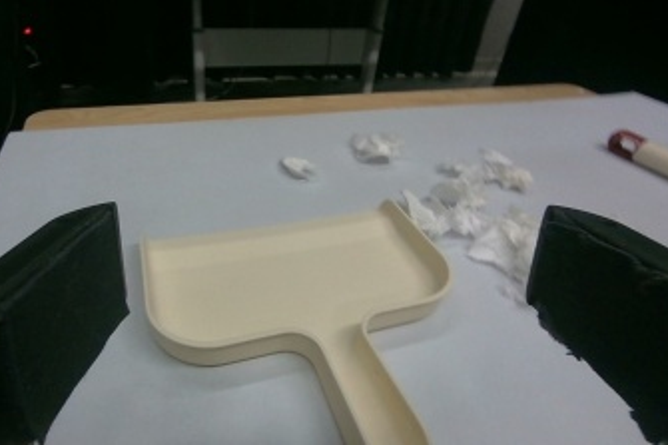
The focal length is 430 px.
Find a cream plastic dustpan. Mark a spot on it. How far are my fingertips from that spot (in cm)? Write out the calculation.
Where the fingertips would meet: at (325, 230), depth ≈ 11.2 cm
Cream plastic dustpan: at (290, 288), depth ≈ 25.1 cm
Forward = object depth − fingertip depth = 25.1 − 11.2 = 13.9 cm
Right of the fingertips ≈ -0.7 cm
Down from the fingertips ≈ 4.2 cm
Total distance = √(forward² + right² + down²) = √(13.9² + (-0.7)² + 4.2²) = 14.5 cm
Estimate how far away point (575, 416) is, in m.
0.201
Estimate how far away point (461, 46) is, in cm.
249.5
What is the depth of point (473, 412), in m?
0.198
